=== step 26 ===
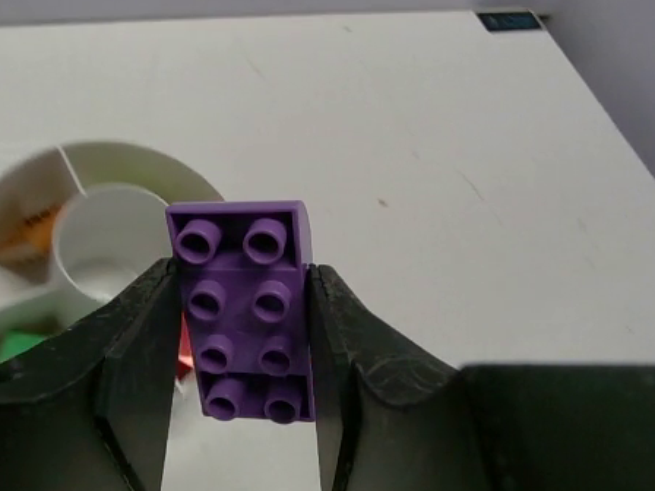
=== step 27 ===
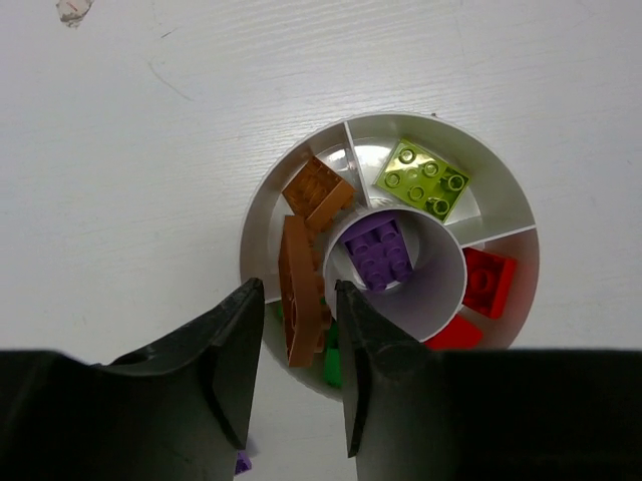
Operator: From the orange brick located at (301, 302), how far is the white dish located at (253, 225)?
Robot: about 7.1 cm
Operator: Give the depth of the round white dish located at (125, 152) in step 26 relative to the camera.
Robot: about 31.5 cm
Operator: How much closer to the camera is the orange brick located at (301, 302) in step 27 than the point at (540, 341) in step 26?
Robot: 36.9 cm
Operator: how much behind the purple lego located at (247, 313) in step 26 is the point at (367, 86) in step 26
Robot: about 42.0 cm
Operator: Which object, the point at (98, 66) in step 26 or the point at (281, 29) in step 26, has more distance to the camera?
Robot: the point at (281, 29) in step 26
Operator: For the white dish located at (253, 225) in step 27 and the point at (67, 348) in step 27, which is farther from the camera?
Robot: the point at (67, 348) in step 27
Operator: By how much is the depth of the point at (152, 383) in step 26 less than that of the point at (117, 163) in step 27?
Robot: 18.0 cm
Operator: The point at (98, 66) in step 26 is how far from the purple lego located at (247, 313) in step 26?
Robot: about 37.2 cm
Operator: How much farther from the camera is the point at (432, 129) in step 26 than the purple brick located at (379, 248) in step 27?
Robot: 35.9 cm
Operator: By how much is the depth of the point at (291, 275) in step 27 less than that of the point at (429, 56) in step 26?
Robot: 47.0 cm
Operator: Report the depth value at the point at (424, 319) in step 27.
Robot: about 18.2 cm
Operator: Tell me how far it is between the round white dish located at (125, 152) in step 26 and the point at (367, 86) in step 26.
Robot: about 31.1 cm
